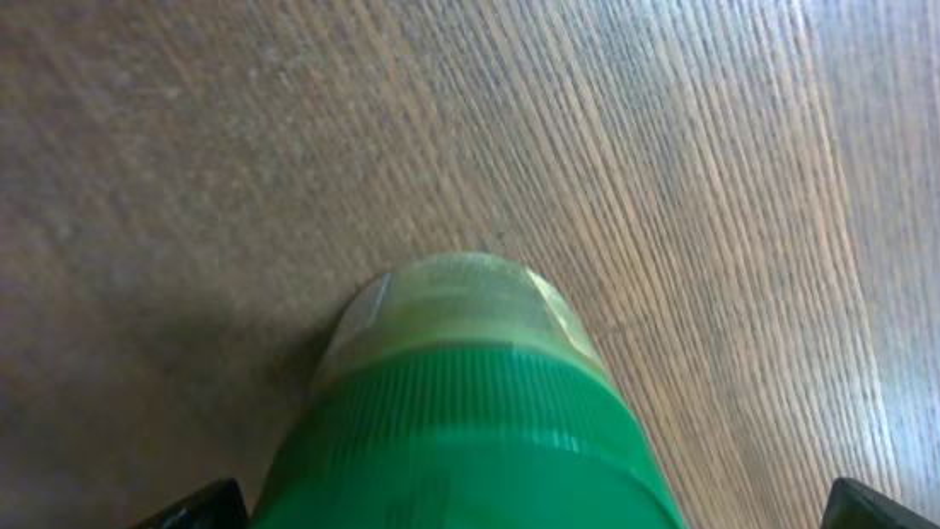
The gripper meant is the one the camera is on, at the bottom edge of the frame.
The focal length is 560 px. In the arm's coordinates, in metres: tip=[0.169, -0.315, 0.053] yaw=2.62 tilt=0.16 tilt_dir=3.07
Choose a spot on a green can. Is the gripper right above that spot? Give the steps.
Green can: pixel (468, 497)
Spot straight below the gripper: (540, 508)
Offset right in the image ≈ -0.012 m
Offset up in the image ≈ 0.019 m
Image right, in the arm's axes = (cos(yaw), sin(yaw)) = (cos(2.62), sin(2.62)) = (-0.867, 0.498)
Image up, in the arm's axes = (-sin(yaw), cos(yaw)) = (-0.498, -0.867)
Move = offset right × image right + offset up × image up = -0.012 × (-0.867, 0.498) + 0.019 × (-0.498, -0.867) = (0.001, -0.022) m
Target = tip + move = (0.169, -0.315) + (0.001, -0.022) = (0.170, -0.337) m
Length of the move = √(0.001² + (-0.022)²) = 0.022 m
Lined up (within 0.02 m)? 0.022 ≥ 0.02, so no
